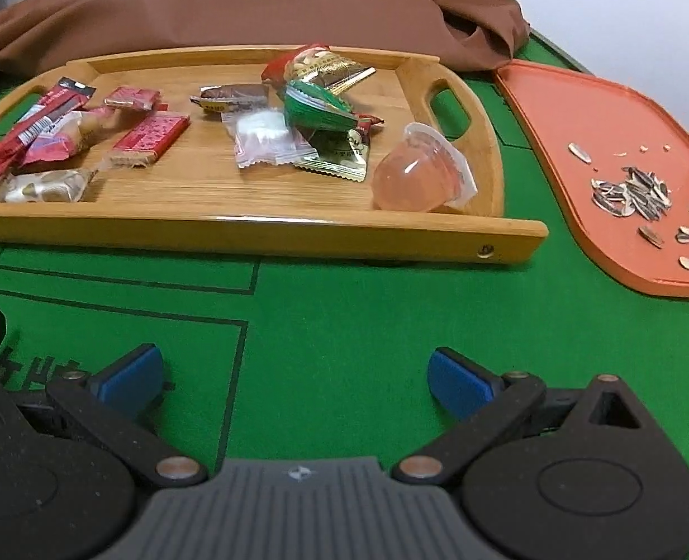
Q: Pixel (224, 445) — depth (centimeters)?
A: Roughly 13.6 centimeters from the viewpoint.
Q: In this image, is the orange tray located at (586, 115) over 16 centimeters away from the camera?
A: yes
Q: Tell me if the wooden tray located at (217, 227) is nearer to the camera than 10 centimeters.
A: no
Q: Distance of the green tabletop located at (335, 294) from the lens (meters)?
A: Looks like 0.186 meters.
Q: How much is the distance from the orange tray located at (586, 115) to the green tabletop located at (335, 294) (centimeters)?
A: Looks like 34.8 centimeters.
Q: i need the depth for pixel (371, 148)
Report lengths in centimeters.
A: It's 25.0 centimeters away.
